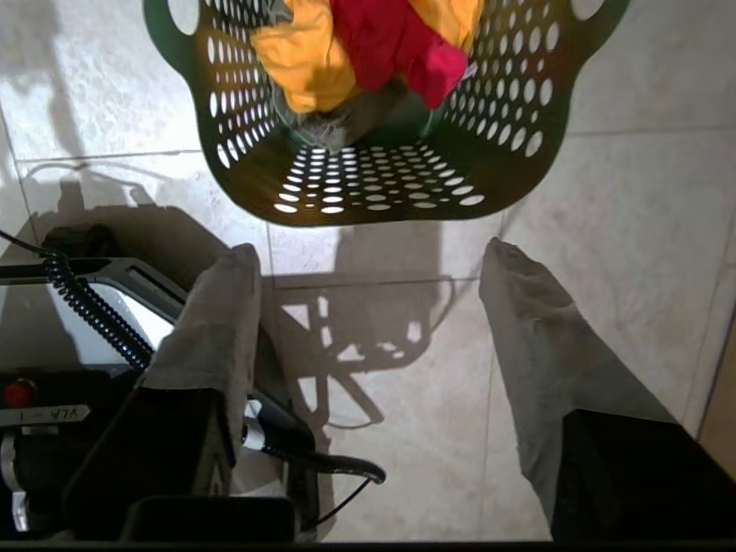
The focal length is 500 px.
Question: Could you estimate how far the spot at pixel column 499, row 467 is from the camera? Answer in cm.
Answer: 90.7 centimeters

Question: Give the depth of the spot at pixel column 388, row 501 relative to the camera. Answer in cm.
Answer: 91.6 centimeters

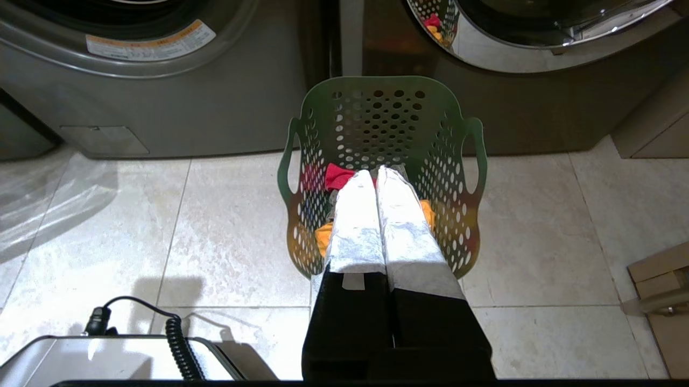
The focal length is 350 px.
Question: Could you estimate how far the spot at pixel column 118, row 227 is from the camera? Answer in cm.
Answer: 83.6 centimeters

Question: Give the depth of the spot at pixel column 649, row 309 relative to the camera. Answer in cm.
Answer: 66.5 centimeters

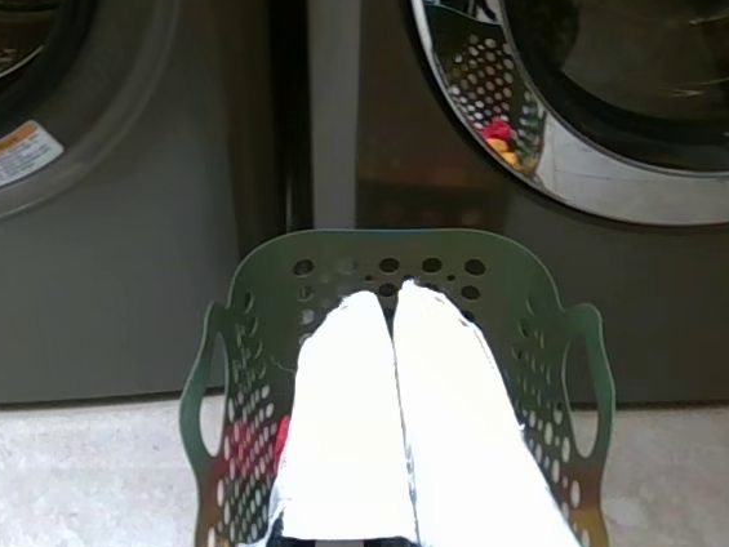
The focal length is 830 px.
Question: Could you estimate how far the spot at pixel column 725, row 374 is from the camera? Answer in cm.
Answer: 97.8 centimeters

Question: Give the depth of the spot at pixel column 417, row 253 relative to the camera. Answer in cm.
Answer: 77.4 centimeters

